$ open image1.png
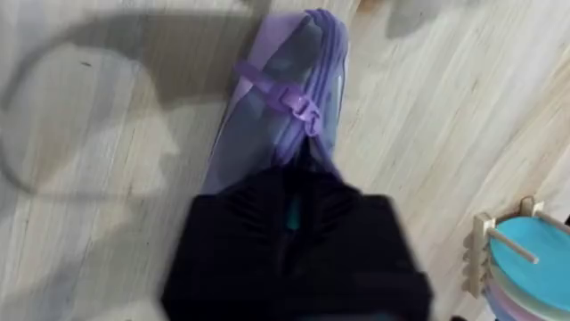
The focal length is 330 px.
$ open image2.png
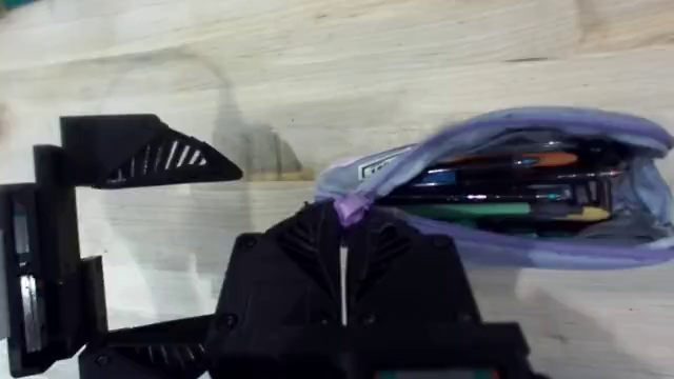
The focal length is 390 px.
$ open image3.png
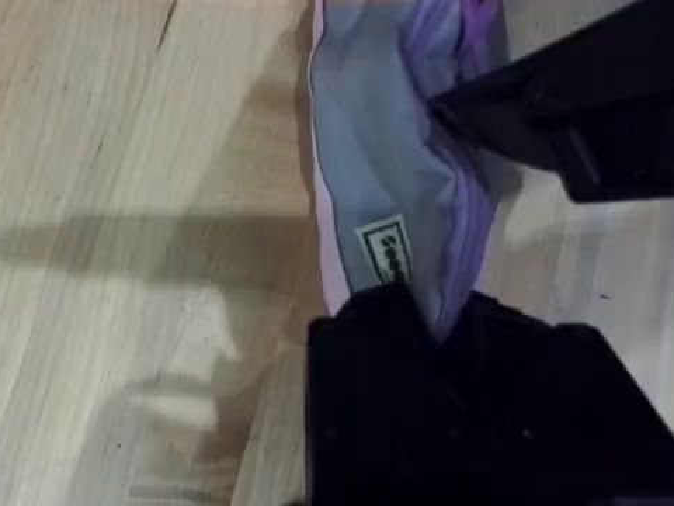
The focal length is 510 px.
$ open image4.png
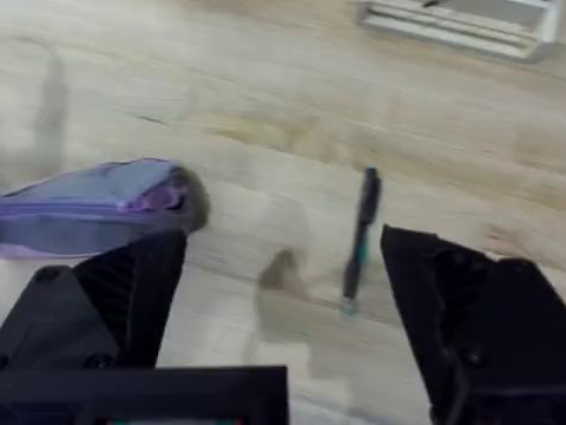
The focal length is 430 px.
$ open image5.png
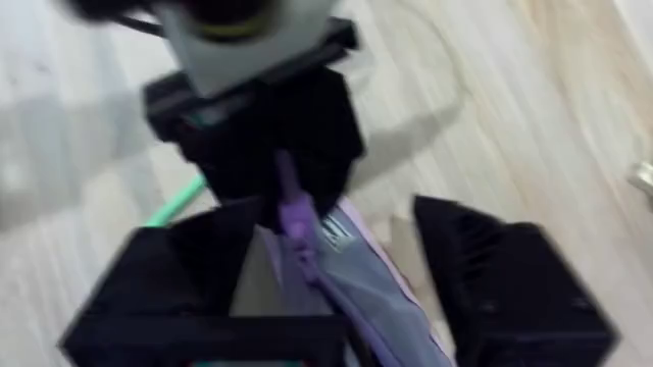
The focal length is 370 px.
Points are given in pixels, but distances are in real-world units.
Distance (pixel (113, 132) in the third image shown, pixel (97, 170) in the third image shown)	0.019 m.
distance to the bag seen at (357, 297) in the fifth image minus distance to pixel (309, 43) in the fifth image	0.064 m.
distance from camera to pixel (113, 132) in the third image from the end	0.231 m.
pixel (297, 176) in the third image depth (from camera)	0.252 m.
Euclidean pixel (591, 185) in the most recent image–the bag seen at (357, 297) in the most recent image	0.246 m.
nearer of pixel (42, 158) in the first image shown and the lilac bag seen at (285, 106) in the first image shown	The lilac bag seen at (285, 106) in the first image shown.
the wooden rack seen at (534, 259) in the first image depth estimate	0.329 m.
